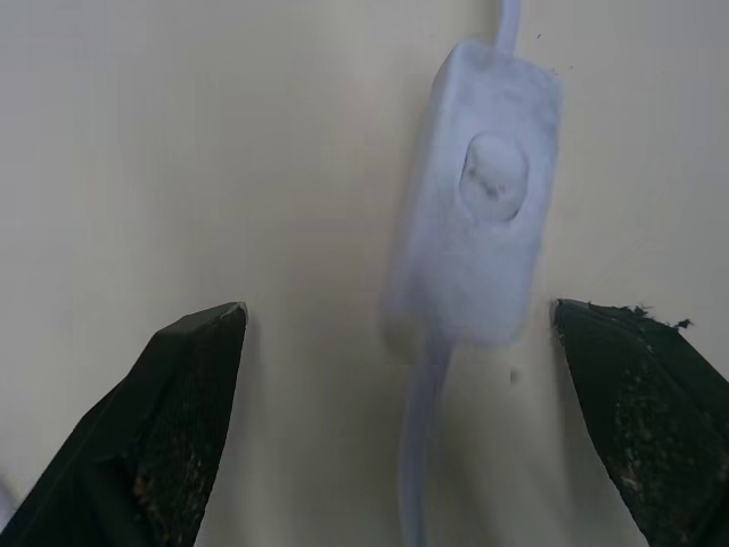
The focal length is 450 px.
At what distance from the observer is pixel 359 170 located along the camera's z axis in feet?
0.362

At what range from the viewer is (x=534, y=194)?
90 mm

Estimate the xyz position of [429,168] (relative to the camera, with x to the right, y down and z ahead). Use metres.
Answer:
(0.013, -0.021, 0.089)

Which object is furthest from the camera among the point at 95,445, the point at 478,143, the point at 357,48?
the point at 357,48

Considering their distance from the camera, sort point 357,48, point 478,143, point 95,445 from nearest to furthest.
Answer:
point 95,445
point 478,143
point 357,48

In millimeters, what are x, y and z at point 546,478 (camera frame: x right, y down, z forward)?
(40, 44, 97)

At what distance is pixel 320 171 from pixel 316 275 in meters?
0.027

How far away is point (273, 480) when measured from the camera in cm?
9.9

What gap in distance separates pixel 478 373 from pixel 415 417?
0.017m

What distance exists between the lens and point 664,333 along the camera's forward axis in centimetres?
7.1

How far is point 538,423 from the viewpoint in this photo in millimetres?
98

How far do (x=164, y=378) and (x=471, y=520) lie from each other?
72mm

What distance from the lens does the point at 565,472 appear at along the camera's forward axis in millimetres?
97

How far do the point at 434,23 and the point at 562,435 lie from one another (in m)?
0.103

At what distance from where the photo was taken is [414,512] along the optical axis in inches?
3.79

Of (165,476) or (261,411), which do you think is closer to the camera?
(165,476)

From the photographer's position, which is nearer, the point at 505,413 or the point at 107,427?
the point at 107,427

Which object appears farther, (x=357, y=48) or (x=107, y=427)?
(x=357, y=48)

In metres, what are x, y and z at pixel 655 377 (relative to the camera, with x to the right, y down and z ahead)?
(0.044, 0.016, 0.067)

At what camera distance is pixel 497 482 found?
98mm

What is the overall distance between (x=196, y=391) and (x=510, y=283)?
0.063 meters

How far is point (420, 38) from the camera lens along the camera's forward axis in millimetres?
113
